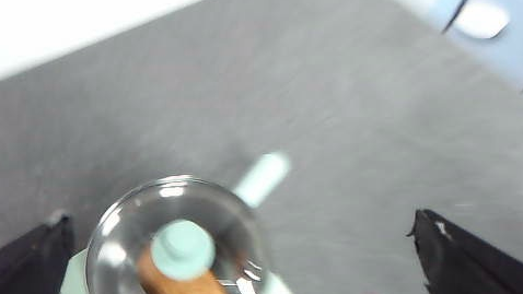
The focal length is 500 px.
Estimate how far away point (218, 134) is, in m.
0.686
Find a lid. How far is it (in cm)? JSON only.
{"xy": [176, 261], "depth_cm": 39.4}
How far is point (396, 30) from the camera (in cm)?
87.4
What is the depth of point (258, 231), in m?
0.451
